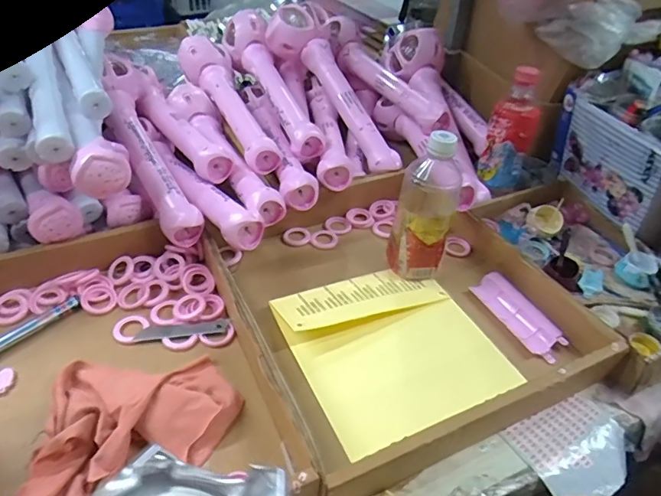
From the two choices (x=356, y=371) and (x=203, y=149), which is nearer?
(x=356, y=371)

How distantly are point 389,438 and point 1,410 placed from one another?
1.195 feet

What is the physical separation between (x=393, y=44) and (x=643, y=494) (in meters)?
0.85

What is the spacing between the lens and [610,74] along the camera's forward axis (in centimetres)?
68.4

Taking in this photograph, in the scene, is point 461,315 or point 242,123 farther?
point 242,123

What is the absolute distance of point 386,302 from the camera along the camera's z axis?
0.58m

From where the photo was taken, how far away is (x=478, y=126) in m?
0.77

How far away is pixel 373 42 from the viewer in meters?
1.13

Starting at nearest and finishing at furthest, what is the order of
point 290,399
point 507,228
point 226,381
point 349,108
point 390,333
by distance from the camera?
point 290,399
point 226,381
point 390,333
point 507,228
point 349,108

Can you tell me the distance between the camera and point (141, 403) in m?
0.45

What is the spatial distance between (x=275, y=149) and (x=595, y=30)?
1.395ft

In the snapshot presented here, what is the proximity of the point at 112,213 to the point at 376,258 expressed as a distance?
1.103 ft

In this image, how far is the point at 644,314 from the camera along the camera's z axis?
0.60 metres

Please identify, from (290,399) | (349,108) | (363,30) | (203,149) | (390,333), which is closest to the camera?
(290,399)

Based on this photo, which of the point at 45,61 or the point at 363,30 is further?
the point at 363,30

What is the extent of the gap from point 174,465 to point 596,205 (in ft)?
2.27

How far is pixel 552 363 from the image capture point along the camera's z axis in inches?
21.37

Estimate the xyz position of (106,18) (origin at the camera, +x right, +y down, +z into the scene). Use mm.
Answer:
(-312, -319, 691)

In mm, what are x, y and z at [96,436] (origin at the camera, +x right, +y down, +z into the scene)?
(-198, 159, 419)

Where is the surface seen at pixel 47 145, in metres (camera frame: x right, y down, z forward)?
(-0.276, -0.100, 0.485)

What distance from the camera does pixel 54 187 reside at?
0.57 m

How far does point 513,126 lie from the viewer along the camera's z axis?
665mm

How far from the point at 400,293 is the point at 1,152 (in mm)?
466
